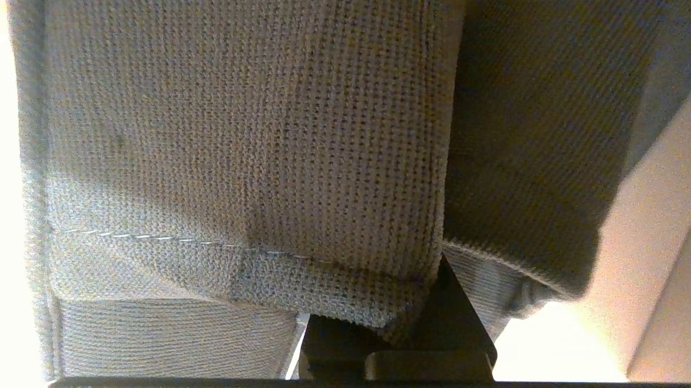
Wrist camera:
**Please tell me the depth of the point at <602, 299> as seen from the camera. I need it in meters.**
0.156

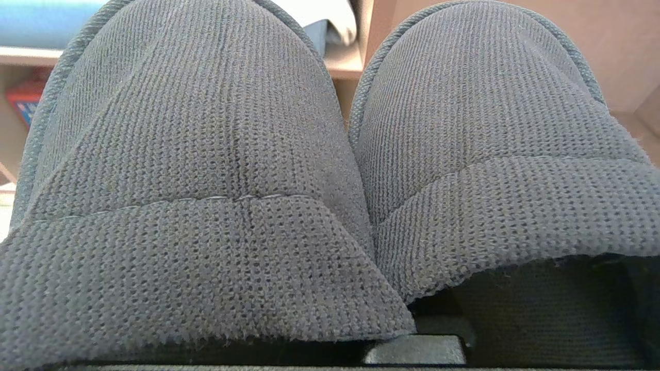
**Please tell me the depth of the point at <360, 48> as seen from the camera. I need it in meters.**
0.615

